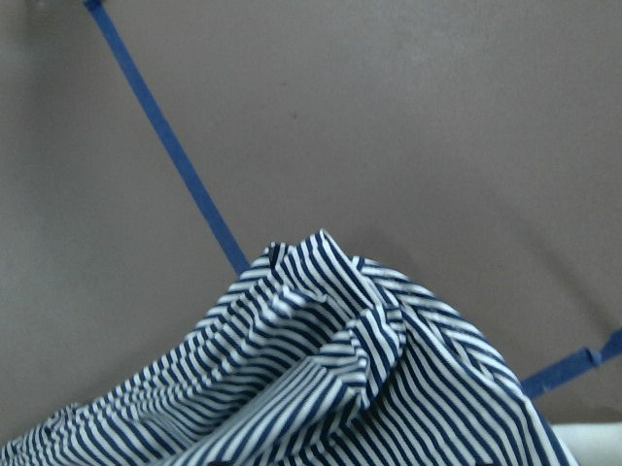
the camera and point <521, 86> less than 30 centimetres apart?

yes

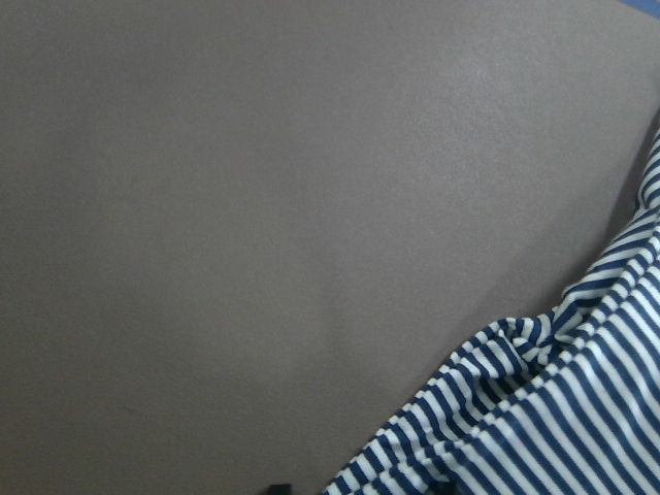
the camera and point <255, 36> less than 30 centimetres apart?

yes

